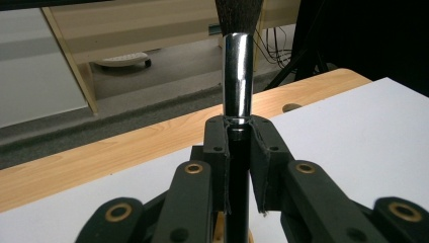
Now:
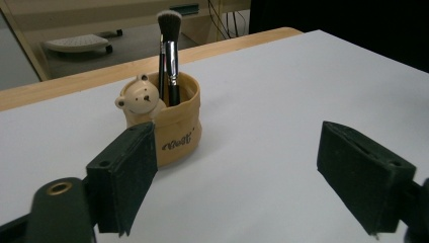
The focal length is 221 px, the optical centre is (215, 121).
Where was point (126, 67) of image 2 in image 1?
[162, 128]
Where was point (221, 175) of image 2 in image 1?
out of view
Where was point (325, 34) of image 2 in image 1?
[396, 85]
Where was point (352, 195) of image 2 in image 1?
on the gripper
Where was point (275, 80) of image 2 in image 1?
[338, 166]
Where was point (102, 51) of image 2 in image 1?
[142, 65]
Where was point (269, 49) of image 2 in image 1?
[326, 109]
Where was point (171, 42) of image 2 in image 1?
moved
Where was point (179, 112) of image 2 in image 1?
out of view
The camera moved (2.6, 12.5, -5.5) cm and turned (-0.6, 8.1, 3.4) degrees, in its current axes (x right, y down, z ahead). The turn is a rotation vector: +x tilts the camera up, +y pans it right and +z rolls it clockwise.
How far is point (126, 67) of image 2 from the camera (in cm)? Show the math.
Same point in image 1: (162, 128)
Lens distortion: small
With the camera's turn undone = (162, 128) rotated by (0.6, -8.1, -3.4) degrees = (128, 130)
Disparity in y = 130 - 67 = 63 px
Pixels from centre = 130 - 121 = 9 px
Depth = (focal length * move down - pixels from centre * move ahead) / disparity = (221 * 12.5 - 9 * (-5.5)) / 63 = (2762.5 - (-49.5)) / 63 = 2812 / 63 = 44.6 cm
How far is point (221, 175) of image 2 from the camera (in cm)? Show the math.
Same point in image 1: out of view, so can't triangulate
Depth by eye ≈ 23.8 cm
